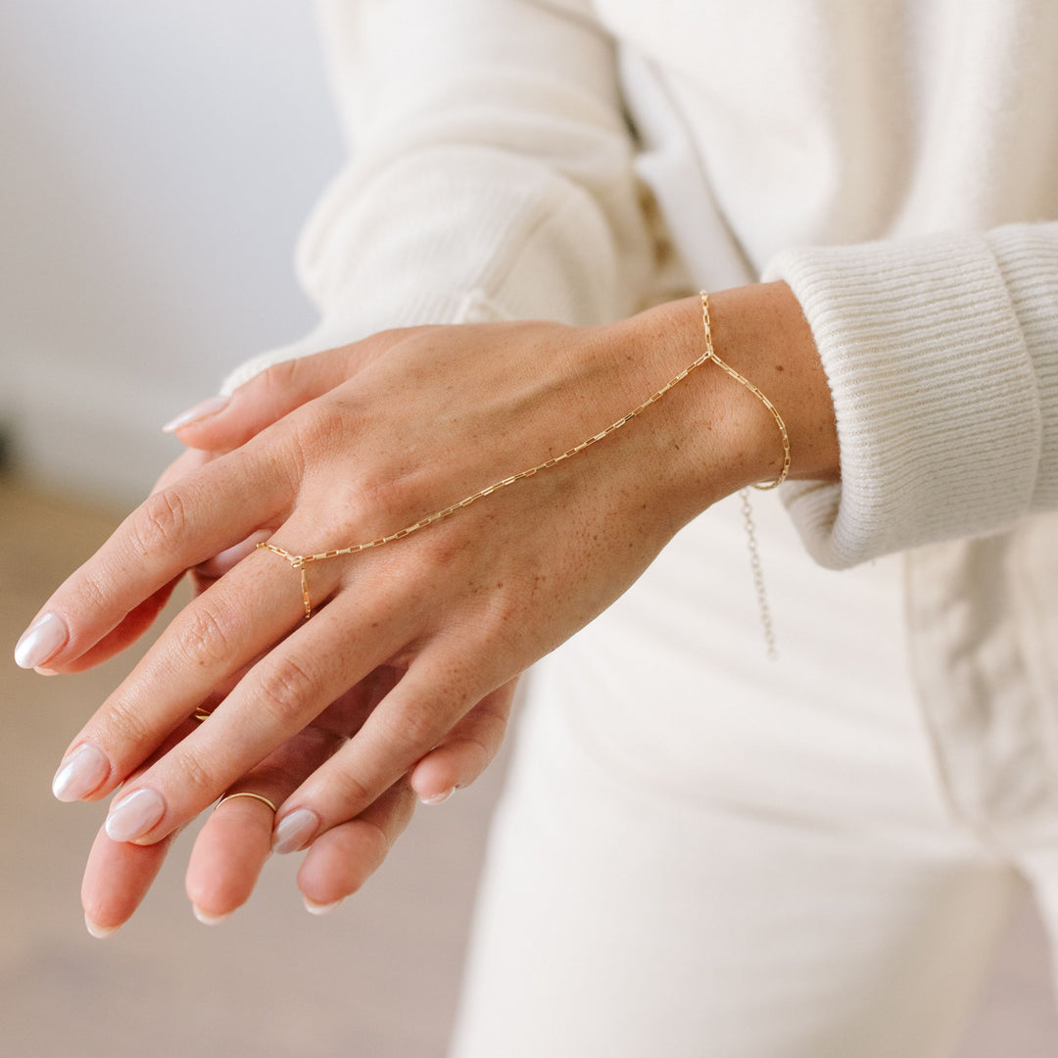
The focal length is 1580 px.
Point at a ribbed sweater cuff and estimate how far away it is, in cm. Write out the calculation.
Position in the image: (917, 395)
Opposite edges: (911, 242), (917, 544)
Apparent size = √((917 − 911)² + (544 − 242)²) = 302 px
Actual size ≈ 7.0 cm
Depth = focal length × actual size ÷ apparent size = 1580 × 7.0 ÷ 302 = 36.6 cm
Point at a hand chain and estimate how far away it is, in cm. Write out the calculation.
Position in the image: (566, 455)
Opposite edges: (265, 548), (786, 442)
Apparent size = √((786 − 265)² + (548 − 442)²) = 532 px
Actual size ≈ 12.1 cm
Depth = focal length × actual size ÷ apparent size = 1580 × 12.1 ÷ 532 = 35.9 cm
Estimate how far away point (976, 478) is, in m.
0.377
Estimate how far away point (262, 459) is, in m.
0.362
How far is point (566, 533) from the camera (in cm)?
35.9
